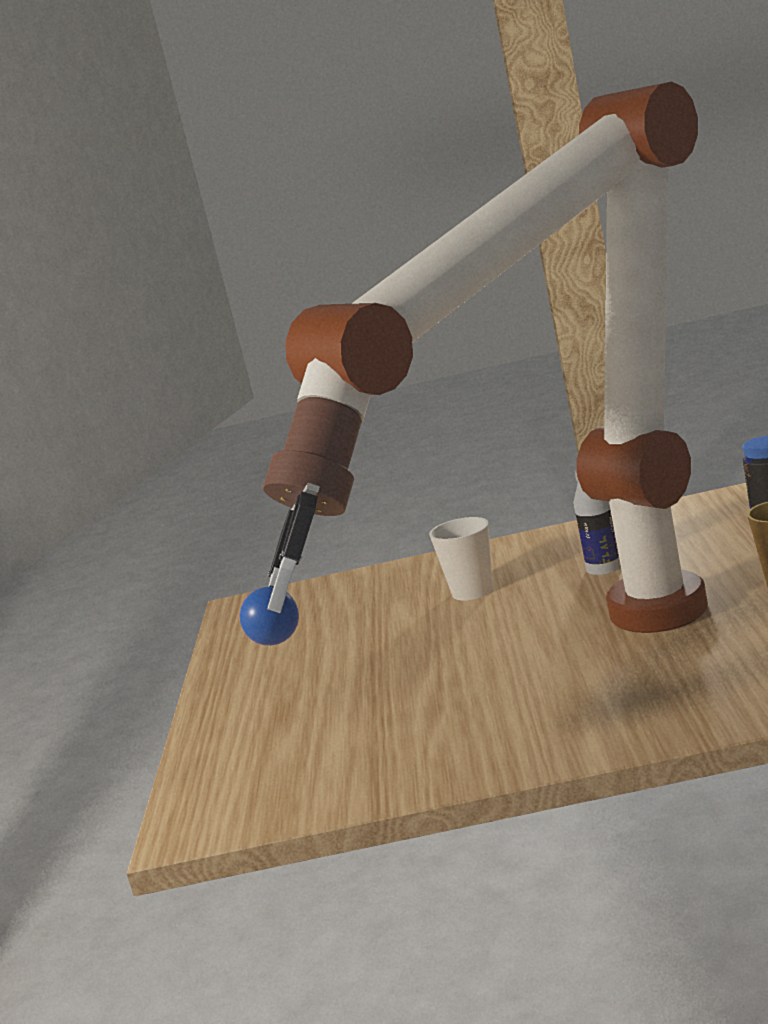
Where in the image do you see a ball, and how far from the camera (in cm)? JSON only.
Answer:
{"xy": [268, 620], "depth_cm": 121.9}

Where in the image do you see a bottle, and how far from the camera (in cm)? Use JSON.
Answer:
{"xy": [596, 533], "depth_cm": 173.4}

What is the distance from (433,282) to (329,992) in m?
1.240

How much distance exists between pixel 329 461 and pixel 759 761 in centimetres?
51.3

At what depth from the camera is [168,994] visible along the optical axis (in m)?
2.146

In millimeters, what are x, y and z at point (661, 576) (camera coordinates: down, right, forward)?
(77, 330, 1544)

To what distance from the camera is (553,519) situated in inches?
155.10

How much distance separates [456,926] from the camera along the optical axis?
214.5cm

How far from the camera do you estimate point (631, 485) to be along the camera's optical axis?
1487 mm

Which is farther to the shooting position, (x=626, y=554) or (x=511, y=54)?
(x=511, y=54)

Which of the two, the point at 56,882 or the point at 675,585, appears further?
the point at 56,882

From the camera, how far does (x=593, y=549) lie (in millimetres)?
1743

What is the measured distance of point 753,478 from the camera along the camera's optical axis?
71.16 inches

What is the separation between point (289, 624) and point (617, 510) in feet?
1.607

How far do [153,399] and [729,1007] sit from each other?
4382mm

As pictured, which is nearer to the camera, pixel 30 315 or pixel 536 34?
pixel 536 34

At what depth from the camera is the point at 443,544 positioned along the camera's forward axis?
174.3 centimetres

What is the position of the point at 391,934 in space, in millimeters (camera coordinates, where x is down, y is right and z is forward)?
(704, 13, 2164)

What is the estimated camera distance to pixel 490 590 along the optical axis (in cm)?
178.0
